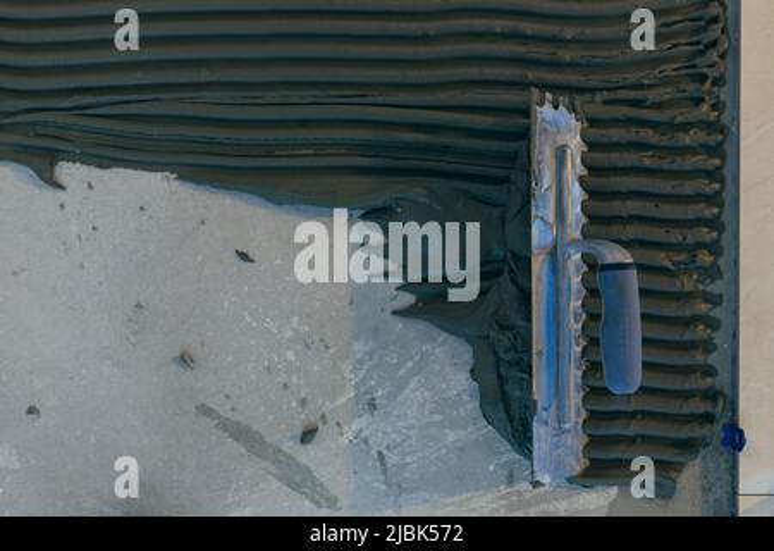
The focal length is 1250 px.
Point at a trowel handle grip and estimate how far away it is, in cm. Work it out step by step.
Pixel: (620, 328)
Edge pixels: (618, 264), (623, 393)
Size in pixels = √((623 − 618)² + (393 − 264)²) = 129 px
True size ≈ 10.2 cm
Distance = focal length × true size / size in pixels = 1250 × 10.2 / 129 = 98.8 cm
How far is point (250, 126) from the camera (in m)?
1.151
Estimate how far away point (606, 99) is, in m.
1.153
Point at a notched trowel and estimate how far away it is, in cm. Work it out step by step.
Pixel: (570, 293)
Edge pixels: (563, 104), (577, 472)
Size in pixels = √((577 − 563)² + (472 − 104)²) = 368 px
True size ≈ 31.7 cm
Distance = focal length × true size / size in pixels = 1250 × 31.7 / 368 = 107.7 cm
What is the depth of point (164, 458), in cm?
117.6
